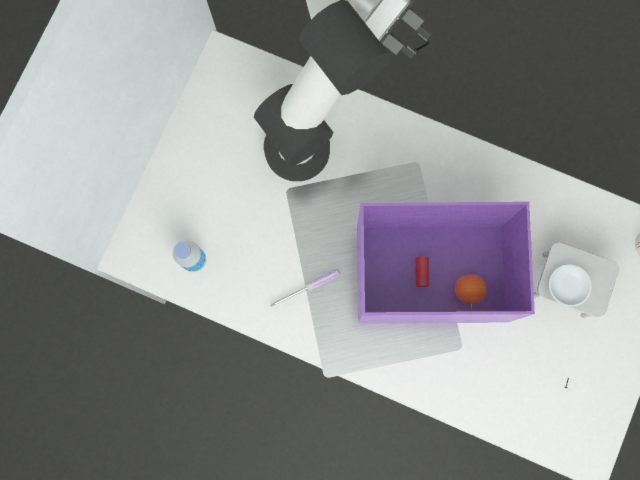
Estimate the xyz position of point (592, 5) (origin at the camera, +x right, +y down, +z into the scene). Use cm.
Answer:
(83.2, -71.6, 248.1)

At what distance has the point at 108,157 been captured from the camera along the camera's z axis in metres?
1.473

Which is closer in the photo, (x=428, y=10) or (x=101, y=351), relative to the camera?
(x=101, y=351)

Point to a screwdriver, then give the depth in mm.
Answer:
(312, 284), 1633 mm

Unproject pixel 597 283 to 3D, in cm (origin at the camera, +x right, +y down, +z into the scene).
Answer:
(52.7, 8.3, 154.4)

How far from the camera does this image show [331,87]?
1368mm

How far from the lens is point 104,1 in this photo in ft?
3.955

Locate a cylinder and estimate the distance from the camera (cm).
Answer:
[422, 271], 161.9 cm

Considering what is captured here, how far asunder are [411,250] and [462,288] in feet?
0.446

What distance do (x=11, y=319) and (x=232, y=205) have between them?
3.352ft

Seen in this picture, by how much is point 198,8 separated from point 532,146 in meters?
1.198

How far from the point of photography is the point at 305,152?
4.980 feet

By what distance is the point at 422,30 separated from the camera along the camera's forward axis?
5.250ft

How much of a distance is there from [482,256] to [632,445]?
3.208 feet

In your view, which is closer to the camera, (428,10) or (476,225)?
(476,225)

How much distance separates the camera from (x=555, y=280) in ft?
5.055

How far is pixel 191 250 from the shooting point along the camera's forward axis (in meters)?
1.547

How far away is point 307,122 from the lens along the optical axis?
57.26 inches

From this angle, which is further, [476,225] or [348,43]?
[476,225]
